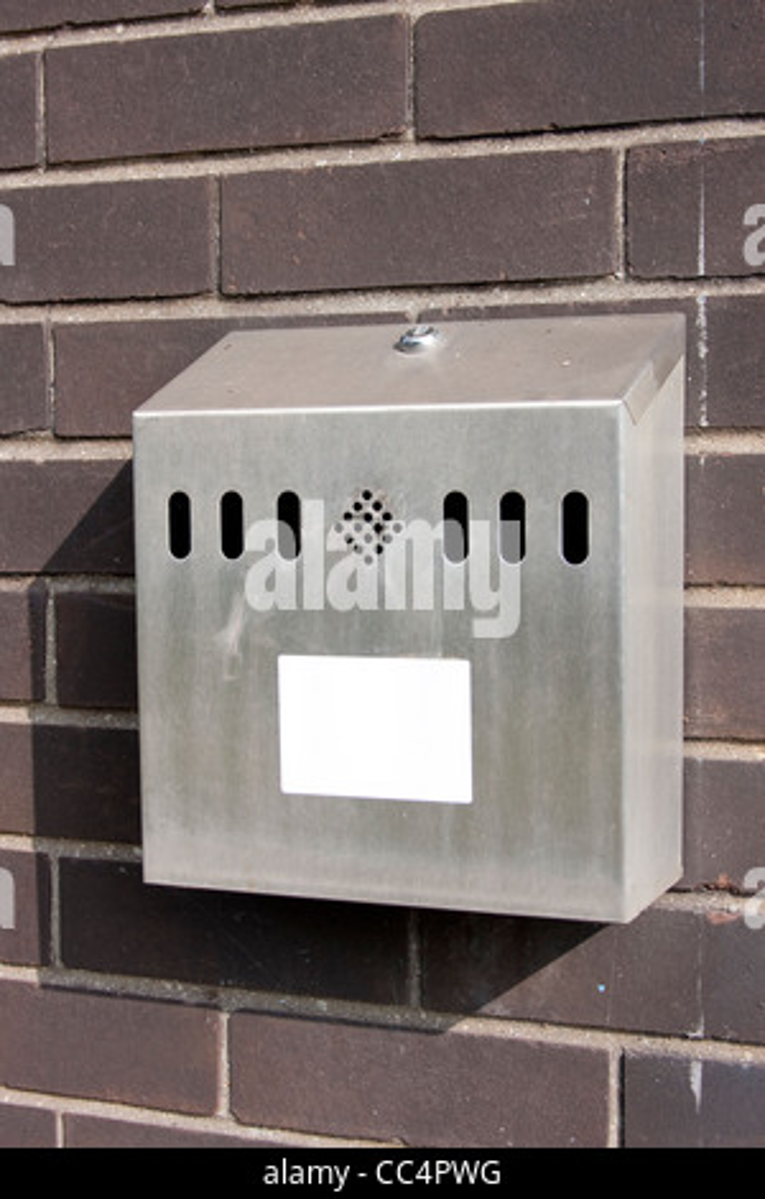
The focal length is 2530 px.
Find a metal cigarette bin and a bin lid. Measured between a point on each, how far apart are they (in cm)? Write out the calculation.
Metal cigarette bin: at (416, 616), depth ~ 129.1 cm
Bin lid: at (432, 366), depth ~ 133.8 cm
Difference in the image plane ~ 13.2 cm
Depth difference = 133.8 - 129.1 = 4.7 cm
Total distance = sqrt(difference in the image plane**2 + depth difference**2) = sqrt(13.2**2 + 4.7**2) = 14.0 cm
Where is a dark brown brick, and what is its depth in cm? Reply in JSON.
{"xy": [416, 223], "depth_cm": 143.0}
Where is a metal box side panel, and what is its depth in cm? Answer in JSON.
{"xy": [654, 646], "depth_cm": 131.5}
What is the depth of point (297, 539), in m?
1.32
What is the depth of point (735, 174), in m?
1.37
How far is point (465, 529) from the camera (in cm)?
128.6
